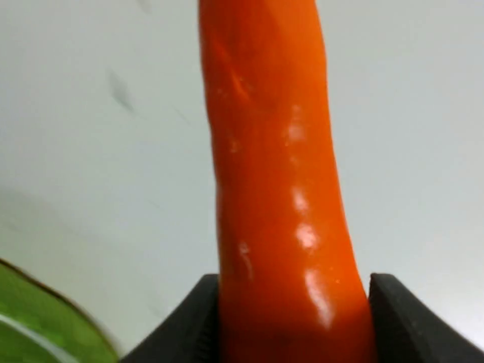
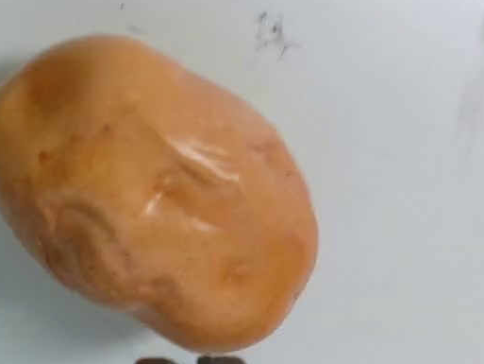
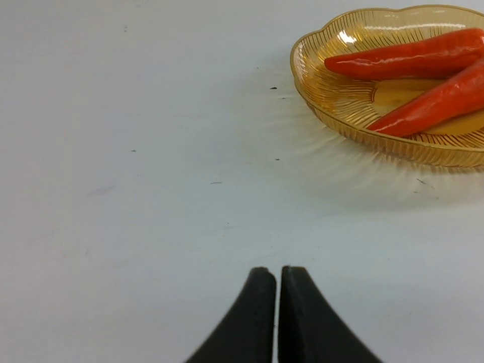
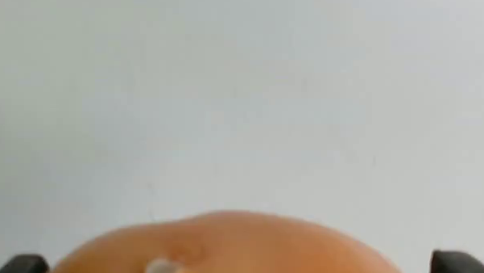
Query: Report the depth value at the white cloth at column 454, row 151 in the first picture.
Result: ~274 millimetres
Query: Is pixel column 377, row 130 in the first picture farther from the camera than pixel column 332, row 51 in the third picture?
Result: no
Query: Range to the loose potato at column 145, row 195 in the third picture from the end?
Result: ~204 millimetres
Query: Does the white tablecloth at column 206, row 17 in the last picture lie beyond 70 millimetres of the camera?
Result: yes
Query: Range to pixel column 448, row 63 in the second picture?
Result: ~283 millimetres
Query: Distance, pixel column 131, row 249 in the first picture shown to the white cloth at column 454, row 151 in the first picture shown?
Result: ~199 millimetres
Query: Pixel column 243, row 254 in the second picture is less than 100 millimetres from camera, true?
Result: no
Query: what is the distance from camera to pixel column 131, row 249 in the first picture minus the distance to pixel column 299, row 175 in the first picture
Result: ~158 millimetres
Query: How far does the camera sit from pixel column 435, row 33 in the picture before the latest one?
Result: ~449 millimetres
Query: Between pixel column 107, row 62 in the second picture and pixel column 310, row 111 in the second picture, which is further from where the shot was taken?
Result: pixel column 310, row 111 in the second picture
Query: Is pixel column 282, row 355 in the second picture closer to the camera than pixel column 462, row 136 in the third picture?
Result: yes
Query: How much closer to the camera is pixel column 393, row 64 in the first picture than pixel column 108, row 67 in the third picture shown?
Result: 234 millimetres
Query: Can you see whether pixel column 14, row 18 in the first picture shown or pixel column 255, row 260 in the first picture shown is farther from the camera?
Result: pixel column 14, row 18 in the first picture shown
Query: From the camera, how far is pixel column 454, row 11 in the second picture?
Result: ~282 millimetres
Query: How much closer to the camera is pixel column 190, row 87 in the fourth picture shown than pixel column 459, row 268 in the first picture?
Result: 125 millimetres
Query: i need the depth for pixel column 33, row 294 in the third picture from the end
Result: ~257 millimetres
